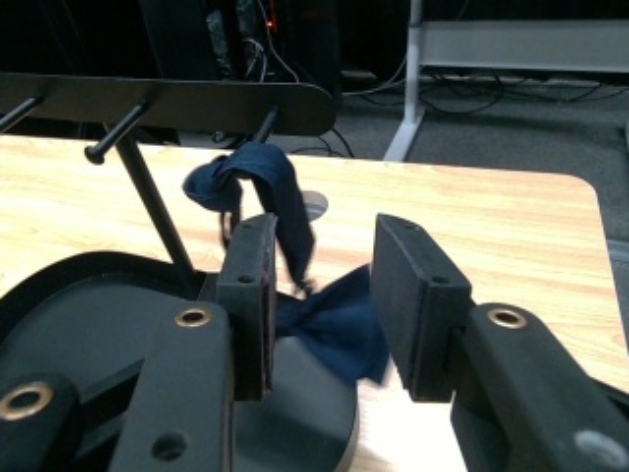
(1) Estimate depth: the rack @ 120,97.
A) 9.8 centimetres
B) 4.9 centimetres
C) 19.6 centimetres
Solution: C)
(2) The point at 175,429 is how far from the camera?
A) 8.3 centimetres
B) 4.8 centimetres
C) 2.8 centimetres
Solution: B)
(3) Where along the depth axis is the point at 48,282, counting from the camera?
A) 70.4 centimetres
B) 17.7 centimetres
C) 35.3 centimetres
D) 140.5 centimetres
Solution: C)
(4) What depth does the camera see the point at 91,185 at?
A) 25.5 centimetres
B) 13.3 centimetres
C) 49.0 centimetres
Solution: C)
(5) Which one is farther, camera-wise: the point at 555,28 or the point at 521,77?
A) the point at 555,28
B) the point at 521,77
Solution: B)
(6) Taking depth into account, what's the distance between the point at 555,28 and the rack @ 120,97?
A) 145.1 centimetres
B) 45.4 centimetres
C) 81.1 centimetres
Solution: A)
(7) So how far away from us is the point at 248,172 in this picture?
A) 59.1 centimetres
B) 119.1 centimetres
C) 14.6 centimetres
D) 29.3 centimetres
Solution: C)
